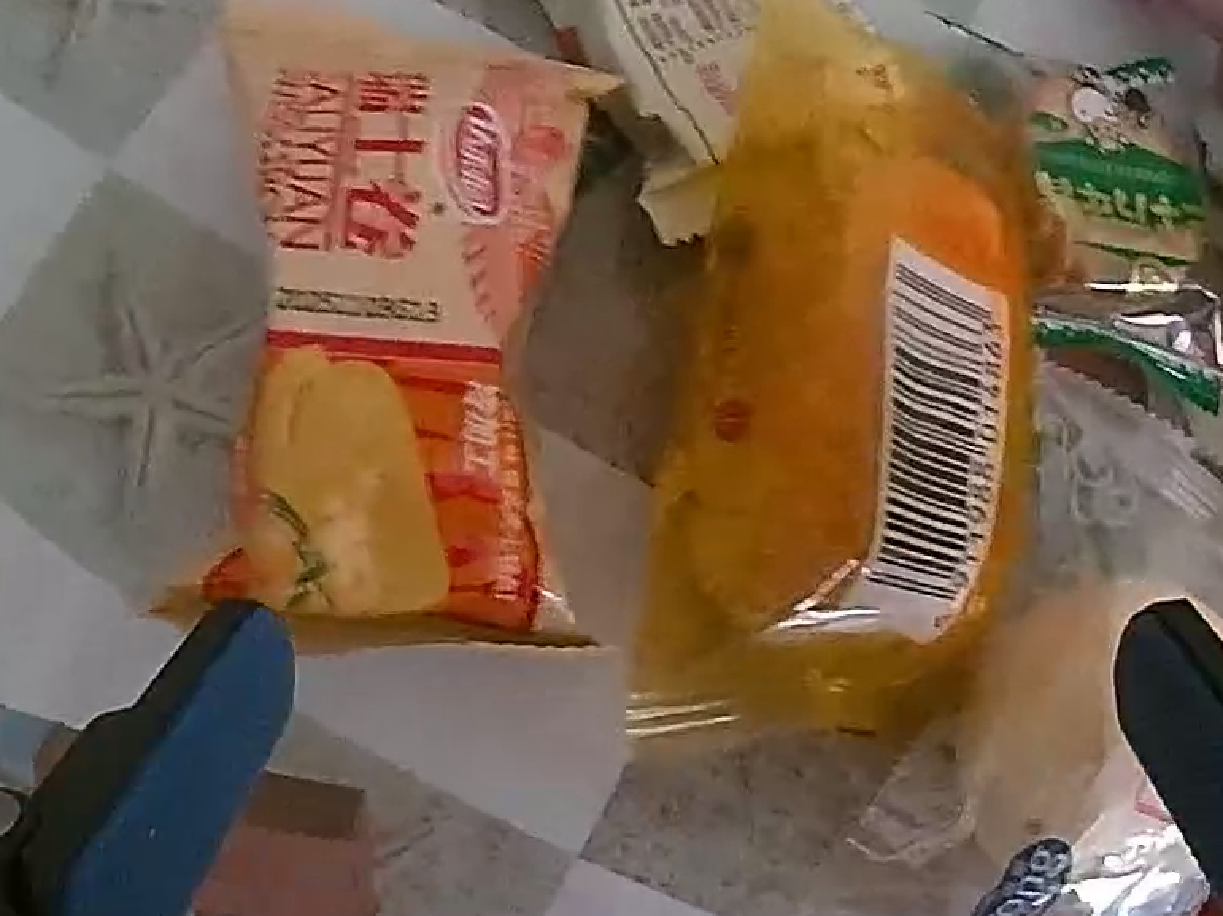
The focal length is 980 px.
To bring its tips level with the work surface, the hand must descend 0.02 m.
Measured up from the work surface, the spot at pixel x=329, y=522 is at 0.03 m.
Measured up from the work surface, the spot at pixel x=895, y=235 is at 0.05 m.
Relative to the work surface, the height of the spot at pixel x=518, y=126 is 0.03 m.
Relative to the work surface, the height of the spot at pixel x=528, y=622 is 0.02 m.
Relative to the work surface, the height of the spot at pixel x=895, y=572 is 0.04 m.
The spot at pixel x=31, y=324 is 0.00 m above the work surface.
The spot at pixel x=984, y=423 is 0.04 m above the work surface.
